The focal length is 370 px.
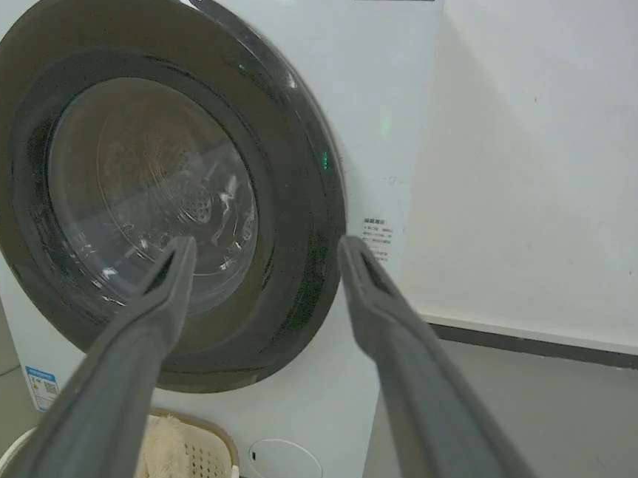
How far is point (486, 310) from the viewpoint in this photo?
976 millimetres

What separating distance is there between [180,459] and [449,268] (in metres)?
0.727

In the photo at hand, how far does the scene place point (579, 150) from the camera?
80.8cm

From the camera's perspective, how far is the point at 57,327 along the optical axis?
0.481 m

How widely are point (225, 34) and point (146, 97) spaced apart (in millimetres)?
142

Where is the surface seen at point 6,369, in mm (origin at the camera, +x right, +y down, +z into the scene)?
(-737, 316, 748)

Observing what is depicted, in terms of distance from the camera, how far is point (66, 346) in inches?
21.17

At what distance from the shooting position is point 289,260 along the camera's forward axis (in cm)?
38.3

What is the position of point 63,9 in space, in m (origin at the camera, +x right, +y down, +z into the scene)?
(-0.256, -0.233, 0.316)

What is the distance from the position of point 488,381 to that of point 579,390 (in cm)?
20.1

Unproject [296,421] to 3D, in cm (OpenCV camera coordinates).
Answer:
(-3.3, 25.7, 51.7)

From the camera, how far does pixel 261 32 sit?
33.3 cm

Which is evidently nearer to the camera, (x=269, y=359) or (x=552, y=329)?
(x=269, y=359)

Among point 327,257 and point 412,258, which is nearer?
point 327,257

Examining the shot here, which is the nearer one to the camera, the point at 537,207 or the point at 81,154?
the point at 81,154

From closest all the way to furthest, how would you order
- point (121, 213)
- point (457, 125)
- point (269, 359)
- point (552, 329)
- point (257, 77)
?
point (257, 77) < point (269, 359) < point (121, 213) < point (457, 125) < point (552, 329)

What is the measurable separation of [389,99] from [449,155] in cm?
54.4

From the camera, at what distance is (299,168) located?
1.137 feet

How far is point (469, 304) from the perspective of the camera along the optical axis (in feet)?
3.199

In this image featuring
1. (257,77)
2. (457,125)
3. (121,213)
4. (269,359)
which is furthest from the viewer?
(457,125)

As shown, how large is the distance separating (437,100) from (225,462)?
77.0 cm

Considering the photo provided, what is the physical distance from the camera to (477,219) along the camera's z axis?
886 mm

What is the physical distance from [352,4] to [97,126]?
334 mm
